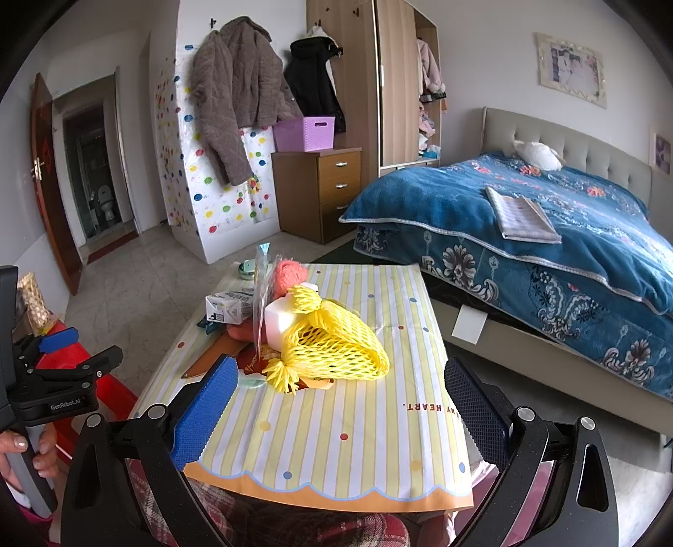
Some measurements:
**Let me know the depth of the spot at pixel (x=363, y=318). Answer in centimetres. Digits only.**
44.0

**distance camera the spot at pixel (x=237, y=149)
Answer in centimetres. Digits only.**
118.6

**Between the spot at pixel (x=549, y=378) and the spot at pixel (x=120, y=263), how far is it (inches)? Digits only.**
112.3

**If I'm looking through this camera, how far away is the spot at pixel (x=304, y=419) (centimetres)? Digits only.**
28.6

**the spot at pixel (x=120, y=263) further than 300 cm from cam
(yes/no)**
No

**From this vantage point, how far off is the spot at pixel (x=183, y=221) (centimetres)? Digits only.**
153.2

